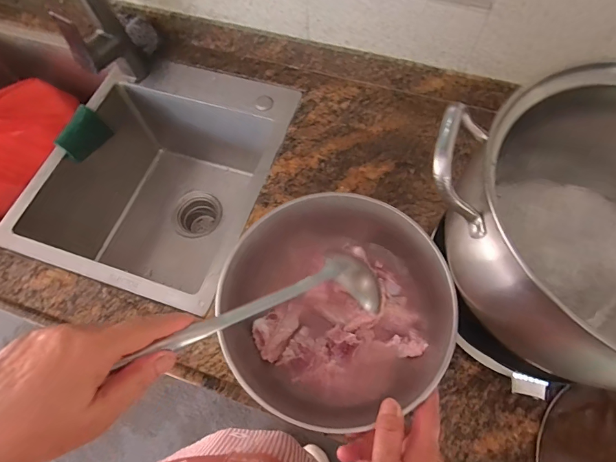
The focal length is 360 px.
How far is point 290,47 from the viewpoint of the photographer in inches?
26.40

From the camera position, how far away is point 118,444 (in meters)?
1.157

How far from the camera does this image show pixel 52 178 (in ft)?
2.136

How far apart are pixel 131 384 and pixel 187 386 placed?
1.042 m

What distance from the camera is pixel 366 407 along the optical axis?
408mm

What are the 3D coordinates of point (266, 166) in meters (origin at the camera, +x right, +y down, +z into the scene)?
(-0.068, -0.107, 0.607)

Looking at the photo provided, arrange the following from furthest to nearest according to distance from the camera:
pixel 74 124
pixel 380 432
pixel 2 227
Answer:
pixel 74 124, pixel 2 227, pixel 380 432

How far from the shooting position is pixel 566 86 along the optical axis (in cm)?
33.2

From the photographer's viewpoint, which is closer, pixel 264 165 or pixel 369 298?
pixel 369 298

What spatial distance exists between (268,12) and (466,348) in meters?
0.610

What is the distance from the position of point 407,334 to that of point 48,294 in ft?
1.671

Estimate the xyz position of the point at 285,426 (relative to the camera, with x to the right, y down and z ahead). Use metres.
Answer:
(-0.063, 0.551, 1.027)

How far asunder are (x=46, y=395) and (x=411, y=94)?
2.134ft

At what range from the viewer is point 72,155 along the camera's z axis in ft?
2.216

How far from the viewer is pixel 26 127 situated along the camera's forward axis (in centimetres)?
82.1

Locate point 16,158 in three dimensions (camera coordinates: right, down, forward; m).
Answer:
(-0.638, -0.159, 0.798)

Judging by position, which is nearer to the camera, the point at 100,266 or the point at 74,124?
the point at 100,266

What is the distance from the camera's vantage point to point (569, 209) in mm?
417

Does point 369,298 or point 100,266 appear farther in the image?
point 100,266

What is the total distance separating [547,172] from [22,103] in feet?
3.401

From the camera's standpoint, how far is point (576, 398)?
44.8cm

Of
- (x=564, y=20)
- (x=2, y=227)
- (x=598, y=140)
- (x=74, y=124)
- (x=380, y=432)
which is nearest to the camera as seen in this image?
(x=380, y=432)

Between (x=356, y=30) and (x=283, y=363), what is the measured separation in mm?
523
